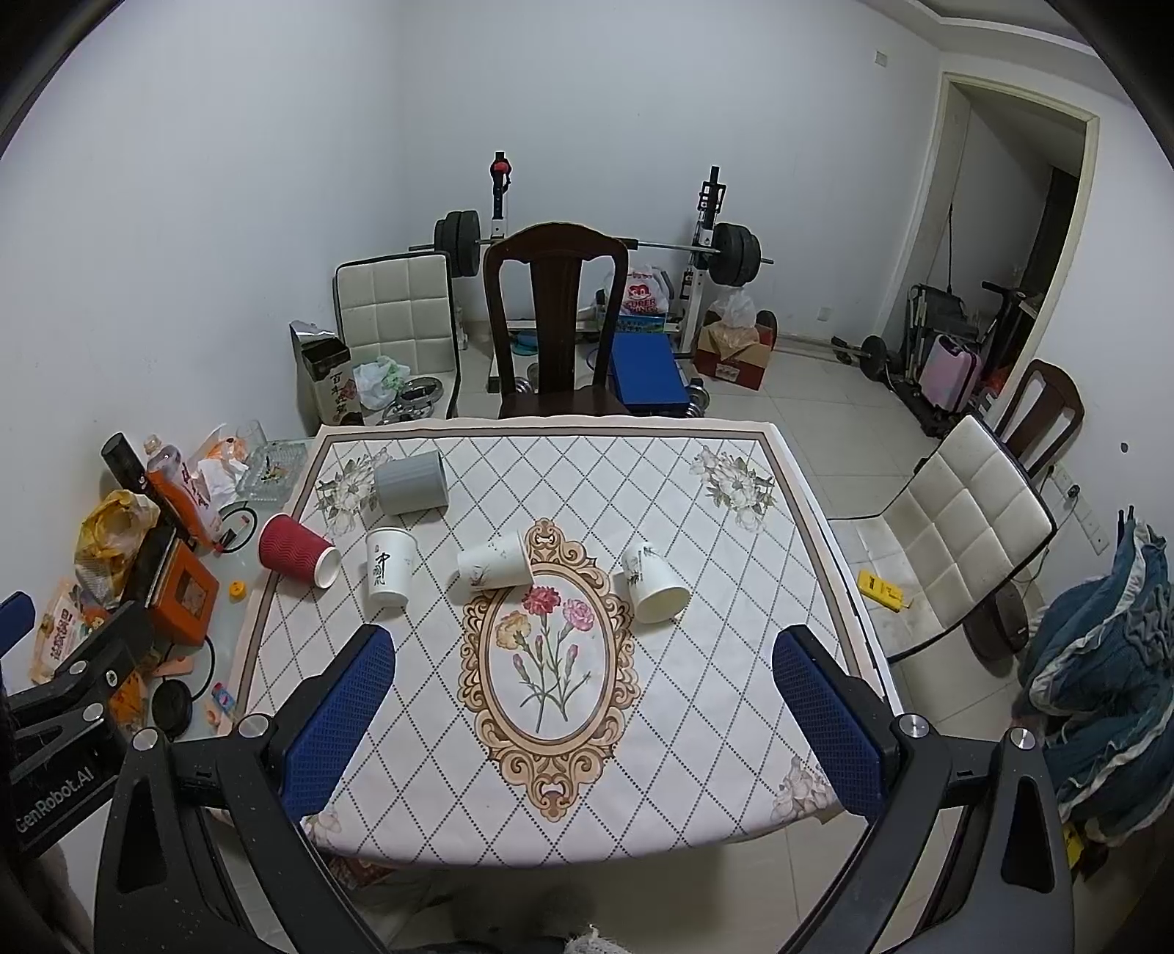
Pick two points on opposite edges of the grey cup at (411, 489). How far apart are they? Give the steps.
Actual size ≈ 8.2 cm
Edges: (405, 457), (416, 512)
Size in pixels = √((416 − 405)² + (512 − 457)²) = 56 px
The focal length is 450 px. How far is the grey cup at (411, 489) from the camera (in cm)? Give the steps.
Distance = focal length × actual size ÷ size in pixels = 450 × 8.2 ÷ 56 = 65.9 cm
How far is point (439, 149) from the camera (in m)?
1.612
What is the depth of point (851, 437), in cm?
208.4
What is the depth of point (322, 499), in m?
0.674
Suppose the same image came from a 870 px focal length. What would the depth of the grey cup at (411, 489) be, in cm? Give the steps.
Distance = focal length × actual size ÷ size in pixels = 870 × 8.2 ÷ 56 = 127.4 cm
